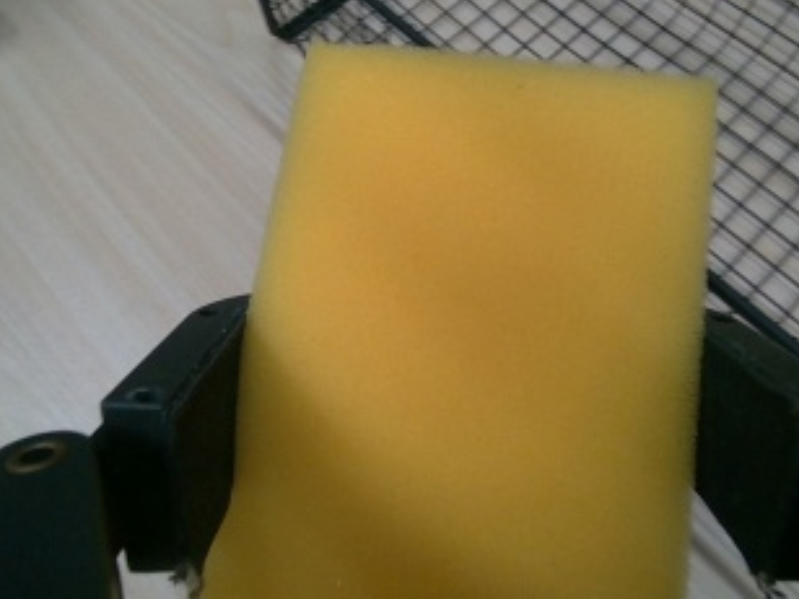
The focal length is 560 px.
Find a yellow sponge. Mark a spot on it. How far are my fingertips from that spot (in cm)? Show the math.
Where the fingertips would meet: pixel (442, 330), depth ≈ 11.2 cm
Yellow sponge: pixel (473, 346), depth ≈ 8.2 cm
Forward = object depth - fingertip depth = 8.2 - 11.2 = -3.0 cm
Right of the fingertips ≈ 0.2 cm
Down from the fingertips ≈ 0.0 cm
Distance = √(forward² + right² + down²) = √((-3.0)² + 0.2² + 0.0²) = 3.0 cm
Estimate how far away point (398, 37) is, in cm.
26.1
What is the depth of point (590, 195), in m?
0.084
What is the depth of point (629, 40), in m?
0.257
